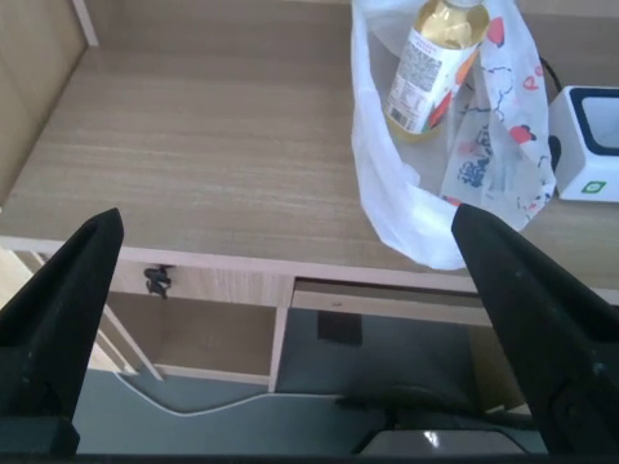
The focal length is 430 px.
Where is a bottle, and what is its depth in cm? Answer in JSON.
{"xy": [448, 31], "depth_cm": 39.6}
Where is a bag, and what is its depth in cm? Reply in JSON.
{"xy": [491, 148], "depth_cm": 46.7}
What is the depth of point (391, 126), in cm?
50.8
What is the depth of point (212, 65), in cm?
58.3
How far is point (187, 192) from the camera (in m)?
0.46
